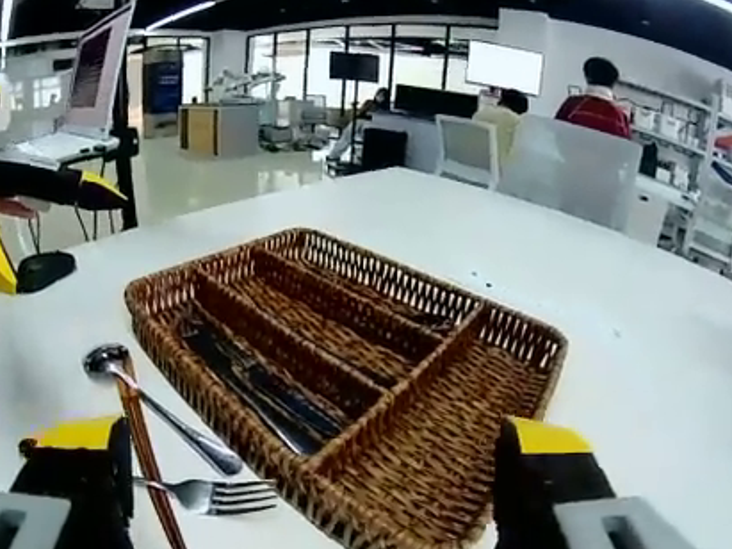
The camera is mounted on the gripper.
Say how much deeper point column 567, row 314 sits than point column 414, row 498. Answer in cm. 23.9 cm
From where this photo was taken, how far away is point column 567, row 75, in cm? 380.5 cm
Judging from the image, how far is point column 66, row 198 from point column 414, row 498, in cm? 34.0 cm
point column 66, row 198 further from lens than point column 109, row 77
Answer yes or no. no
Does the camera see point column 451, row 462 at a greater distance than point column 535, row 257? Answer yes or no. no
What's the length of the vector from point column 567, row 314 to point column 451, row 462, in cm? 30.6 cm
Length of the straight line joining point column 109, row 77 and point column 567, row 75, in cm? 501.9 cm
